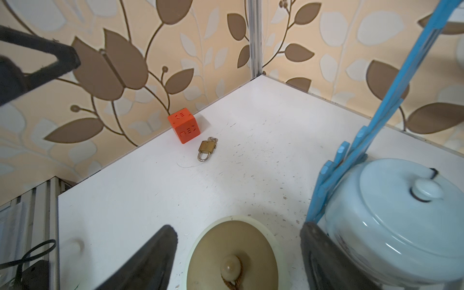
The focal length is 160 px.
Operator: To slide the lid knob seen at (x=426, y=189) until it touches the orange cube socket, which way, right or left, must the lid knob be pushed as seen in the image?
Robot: left
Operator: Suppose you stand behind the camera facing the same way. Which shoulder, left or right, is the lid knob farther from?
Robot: left
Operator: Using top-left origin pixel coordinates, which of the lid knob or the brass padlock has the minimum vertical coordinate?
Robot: the brass padlock
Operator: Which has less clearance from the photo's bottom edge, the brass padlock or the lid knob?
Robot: the lid knob
